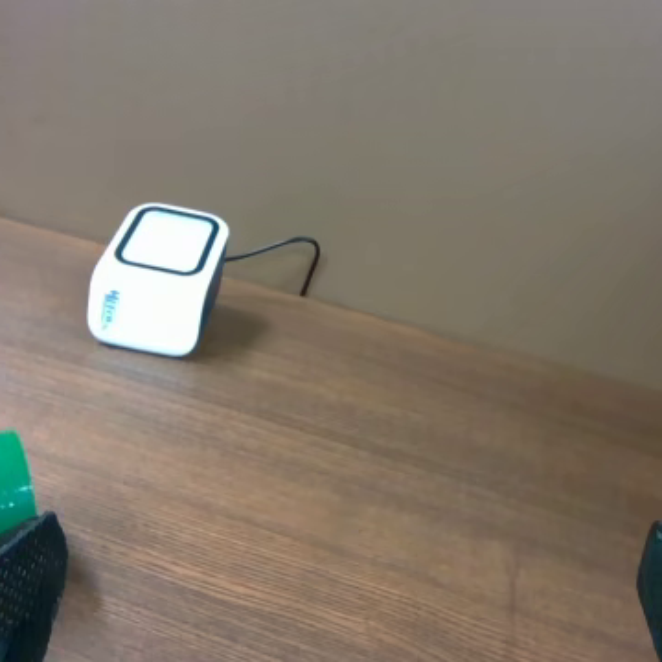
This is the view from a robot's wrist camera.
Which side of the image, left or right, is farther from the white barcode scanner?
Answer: right
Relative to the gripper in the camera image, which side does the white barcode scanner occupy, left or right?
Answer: left
